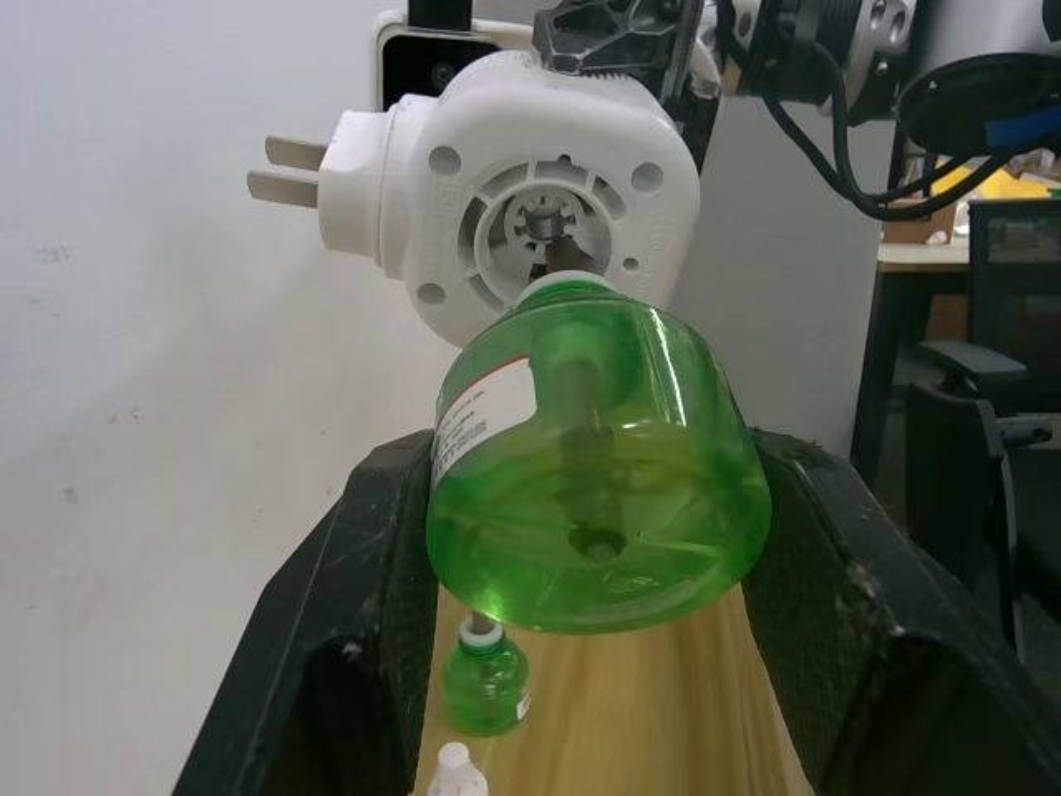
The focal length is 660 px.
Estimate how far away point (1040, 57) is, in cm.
23.0
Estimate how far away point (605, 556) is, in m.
0.08
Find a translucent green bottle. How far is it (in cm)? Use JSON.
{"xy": [602, 498], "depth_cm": 7.2}
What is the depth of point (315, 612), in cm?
6.0
